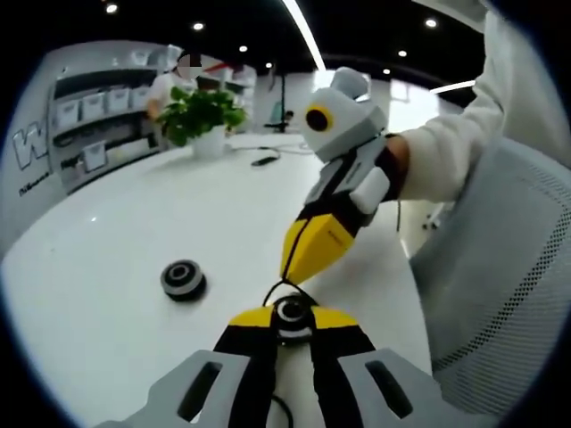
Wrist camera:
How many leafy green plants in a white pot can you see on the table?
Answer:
One
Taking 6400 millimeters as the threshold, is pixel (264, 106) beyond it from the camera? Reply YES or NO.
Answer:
NO
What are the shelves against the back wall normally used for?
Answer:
Storing things
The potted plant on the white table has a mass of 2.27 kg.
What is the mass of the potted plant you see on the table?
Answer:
The potted plant has a mass of 2.27 kg.
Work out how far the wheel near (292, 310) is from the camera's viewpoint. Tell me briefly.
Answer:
Roughly 120 millimeters.
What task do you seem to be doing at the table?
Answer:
Handling a small round part
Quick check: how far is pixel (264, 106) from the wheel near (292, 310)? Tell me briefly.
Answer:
I'd say 5493 millimeters.
